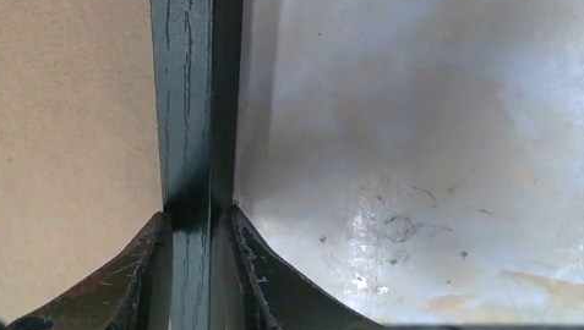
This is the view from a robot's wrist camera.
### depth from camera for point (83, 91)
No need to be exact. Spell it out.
one hundred forty-seven millimetres

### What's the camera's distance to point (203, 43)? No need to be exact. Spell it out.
one hundred fourteen millimetres

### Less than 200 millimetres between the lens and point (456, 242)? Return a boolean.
true

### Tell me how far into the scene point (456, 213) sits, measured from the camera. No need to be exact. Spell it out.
one hundred thirty-one millimetres

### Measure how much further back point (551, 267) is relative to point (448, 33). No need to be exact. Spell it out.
twenty-six millimetres

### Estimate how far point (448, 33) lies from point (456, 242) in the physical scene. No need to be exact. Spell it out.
fifty-five millimetres

